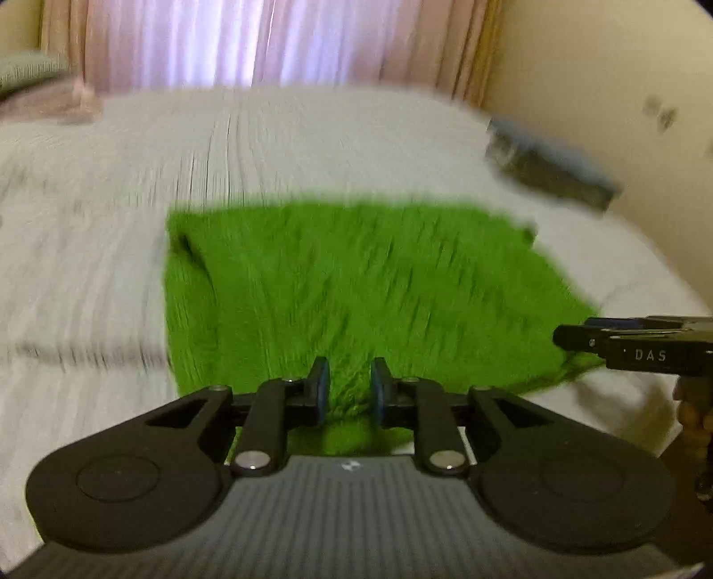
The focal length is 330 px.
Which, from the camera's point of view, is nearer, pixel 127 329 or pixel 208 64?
pixel 127 329

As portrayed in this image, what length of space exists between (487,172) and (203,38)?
5.453ft

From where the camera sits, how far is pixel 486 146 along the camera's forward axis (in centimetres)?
79.5

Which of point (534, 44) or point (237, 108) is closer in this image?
point (237, 108)

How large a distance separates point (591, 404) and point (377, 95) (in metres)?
1.170

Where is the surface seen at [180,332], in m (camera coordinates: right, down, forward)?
(-0.108, 0.031, 0.188)

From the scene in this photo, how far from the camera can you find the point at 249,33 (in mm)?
1334

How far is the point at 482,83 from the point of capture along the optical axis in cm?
187.2

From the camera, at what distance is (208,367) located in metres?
0.171

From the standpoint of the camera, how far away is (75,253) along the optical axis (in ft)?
0.783

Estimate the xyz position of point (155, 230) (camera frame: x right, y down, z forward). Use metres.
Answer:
(-0.194, -0.053, 0.284)

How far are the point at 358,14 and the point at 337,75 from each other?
1.378 feet

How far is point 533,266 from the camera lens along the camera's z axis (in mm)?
287

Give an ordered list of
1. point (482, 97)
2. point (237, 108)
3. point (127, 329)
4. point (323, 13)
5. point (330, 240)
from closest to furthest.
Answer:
point (127, 329) → point (330, 240) → point (237, 108) → point (323, 13) → point (482, 97)

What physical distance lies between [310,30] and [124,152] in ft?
4.989

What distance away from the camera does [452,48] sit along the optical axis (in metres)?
1.686

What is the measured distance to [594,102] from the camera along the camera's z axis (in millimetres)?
1211

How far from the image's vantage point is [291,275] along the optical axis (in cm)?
22.9

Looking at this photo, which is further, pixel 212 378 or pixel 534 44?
pixel 534 44

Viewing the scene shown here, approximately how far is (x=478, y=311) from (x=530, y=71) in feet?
7.297

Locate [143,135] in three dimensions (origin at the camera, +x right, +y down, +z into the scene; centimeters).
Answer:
(-44.1, -31.8, 54.9)

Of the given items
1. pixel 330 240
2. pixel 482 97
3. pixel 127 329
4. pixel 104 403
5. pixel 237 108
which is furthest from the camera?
pixel 482 97

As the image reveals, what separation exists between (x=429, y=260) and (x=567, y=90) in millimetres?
1978
